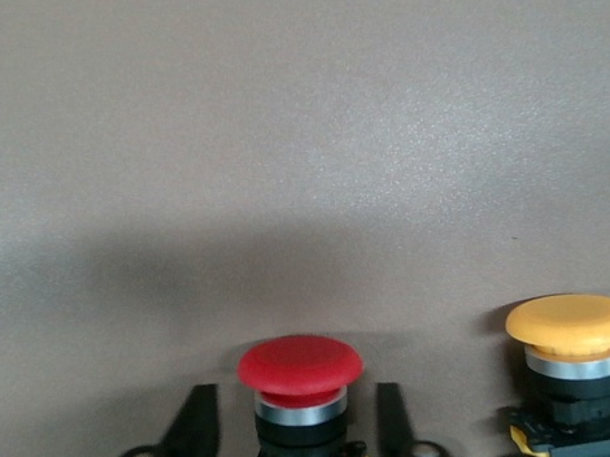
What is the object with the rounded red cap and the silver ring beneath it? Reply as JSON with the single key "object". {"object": "mushroom-head push button"}
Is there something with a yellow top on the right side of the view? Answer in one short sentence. Yes, there is something with a yellow top on the right.
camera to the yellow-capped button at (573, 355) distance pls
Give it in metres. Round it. 0.15
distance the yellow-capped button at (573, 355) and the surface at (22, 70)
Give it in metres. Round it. 0.20
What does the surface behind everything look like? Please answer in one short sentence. It is a plain, greyish surface with a slight sheen.
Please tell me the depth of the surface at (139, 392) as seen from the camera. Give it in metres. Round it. 0.18
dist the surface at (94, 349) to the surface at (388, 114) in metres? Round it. 0.13
